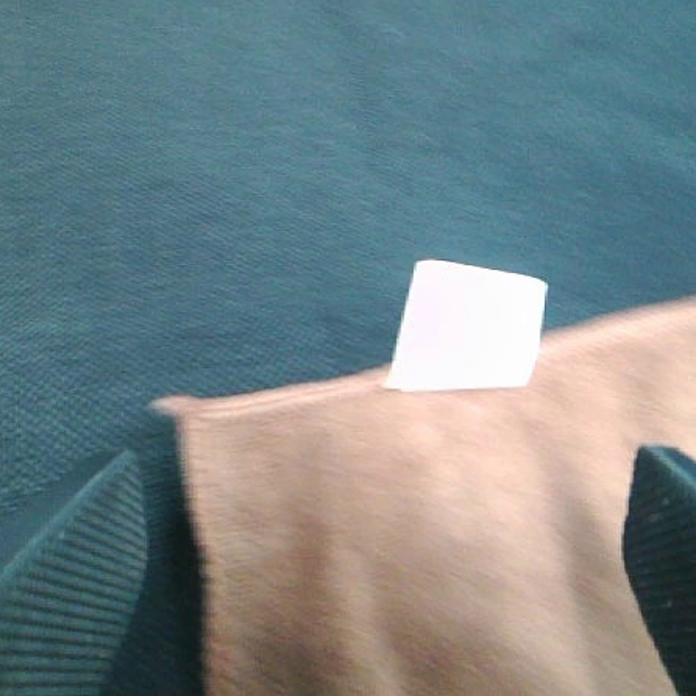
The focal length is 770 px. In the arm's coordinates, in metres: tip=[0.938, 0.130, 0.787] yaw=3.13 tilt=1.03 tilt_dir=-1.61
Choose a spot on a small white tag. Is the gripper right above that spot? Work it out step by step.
Small white tag: pixel (470, 331)
Going straight down, the gripper lands at: (368, 609)
Gap right in the picture: about 0.027 m
Gap up in the picture: about 0.076 m
Picture right, in the arm's axes = (cos(yaw), sin(yaw)) = (cos(3.13), sin(3.13)) = (-1.000, 0.012)
Picture up, in the arm's axes = (-sin(yaw), cos(yaw)) = (-0.012, -1.000)
Move = gap right * picture right + gap up * picture up = 0.027 * (-1.000, 0.012) + 0.076 * (-0.012, -1.000) = (-0.028, -0.076) m
Goal = tip + move = (0.938, 0.130) + (-0.028, -0.076) = (0.910, 0.054) m
Distance to move = sqrt((-0.028)^2 + (-0.076)^2) = 0.081 m
Lined up (within 0.02 m)? 0.081 >= 0.02, so no
